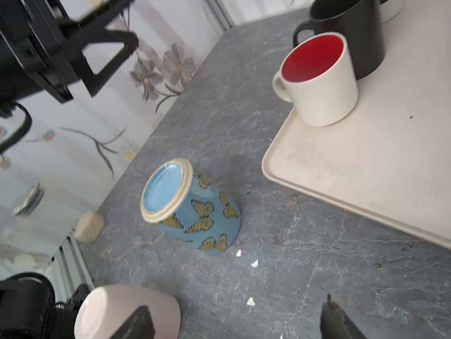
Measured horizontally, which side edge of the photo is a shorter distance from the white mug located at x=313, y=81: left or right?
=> right
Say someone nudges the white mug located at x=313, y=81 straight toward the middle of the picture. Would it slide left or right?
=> left
